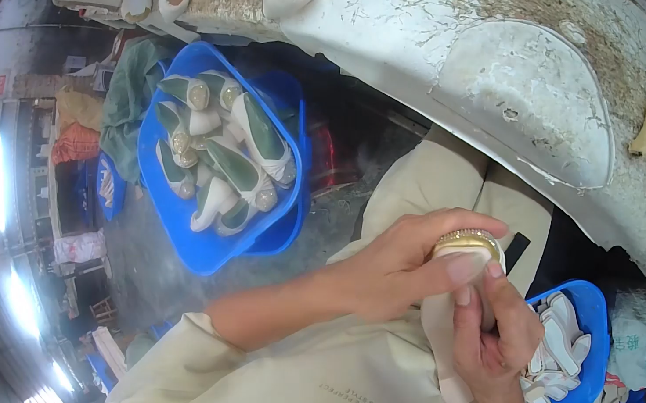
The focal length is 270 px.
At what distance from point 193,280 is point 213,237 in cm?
108.3

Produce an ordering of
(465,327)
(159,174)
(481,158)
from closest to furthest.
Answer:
(465,327)
(481,158)
(159,174)

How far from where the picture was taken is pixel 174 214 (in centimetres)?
81.9

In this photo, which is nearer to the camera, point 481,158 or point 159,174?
point 481,158

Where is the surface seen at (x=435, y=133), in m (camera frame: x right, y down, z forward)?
(0.174, -0.109, 0.387)

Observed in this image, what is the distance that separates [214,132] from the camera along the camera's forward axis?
70.3cm

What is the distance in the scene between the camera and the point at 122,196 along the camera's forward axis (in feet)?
6.86

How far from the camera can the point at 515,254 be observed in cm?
29.5

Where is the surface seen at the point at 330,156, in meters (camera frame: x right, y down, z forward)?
(0.022, -0.140, 0.829)

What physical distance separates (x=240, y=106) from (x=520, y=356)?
625 millimetres

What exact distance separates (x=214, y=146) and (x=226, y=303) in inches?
17.15

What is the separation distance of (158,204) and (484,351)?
0.97m

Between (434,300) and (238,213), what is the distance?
610 mm

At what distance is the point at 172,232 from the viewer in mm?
814

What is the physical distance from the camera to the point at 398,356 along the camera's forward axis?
24.9cm

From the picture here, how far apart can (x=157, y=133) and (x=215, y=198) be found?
14.94 inches

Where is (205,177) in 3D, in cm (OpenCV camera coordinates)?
(-37.4, -8.1, 80.0)

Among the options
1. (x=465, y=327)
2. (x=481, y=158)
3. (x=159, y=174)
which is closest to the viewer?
(x=465, y=327)

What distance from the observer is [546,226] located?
1.027 ft

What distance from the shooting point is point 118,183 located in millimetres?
2026

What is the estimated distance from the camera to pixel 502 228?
188mm
